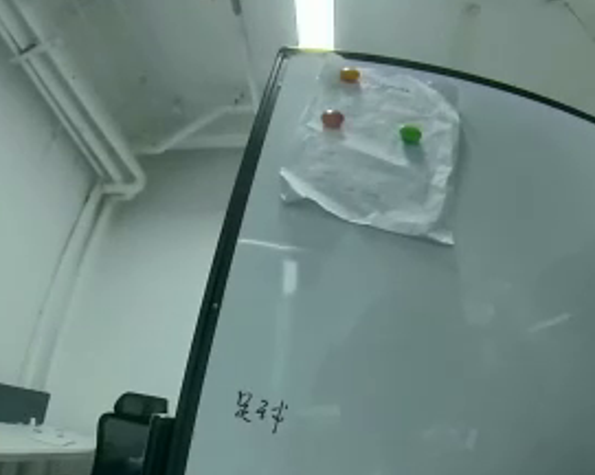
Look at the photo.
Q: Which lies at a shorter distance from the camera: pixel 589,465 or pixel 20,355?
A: Pixel 589,465.
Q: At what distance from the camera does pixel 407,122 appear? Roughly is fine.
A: 45 cm.
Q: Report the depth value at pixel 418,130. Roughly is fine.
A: 43 cm.
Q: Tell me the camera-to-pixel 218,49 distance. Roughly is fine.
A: 236 cm.
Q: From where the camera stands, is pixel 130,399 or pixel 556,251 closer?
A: Pixel 556,251.
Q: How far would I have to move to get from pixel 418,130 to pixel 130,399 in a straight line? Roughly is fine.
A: 200 cm.
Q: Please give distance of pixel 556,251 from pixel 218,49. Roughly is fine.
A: 259 cm.
